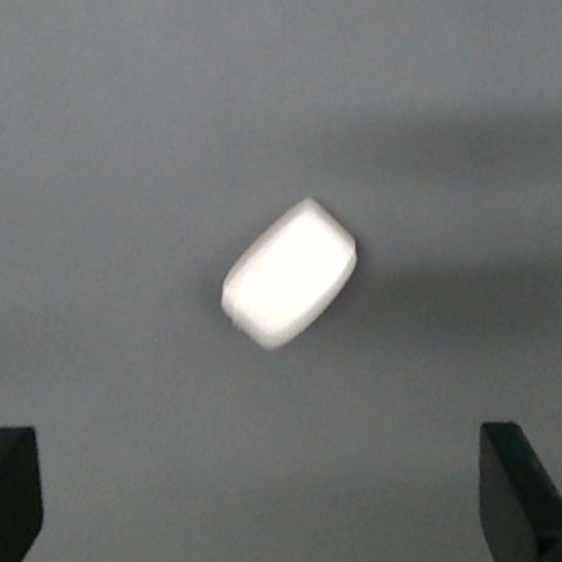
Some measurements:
Input: Estimate the off-white bun's real width, not how big it looks in the image. [cm] Roughly is fine. Return JSON.
Output: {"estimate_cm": 5}
Input: What is the longest measurement of the off-white bun (cm)? Roughly is fine. Return JSON.
Output: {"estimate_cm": 7}
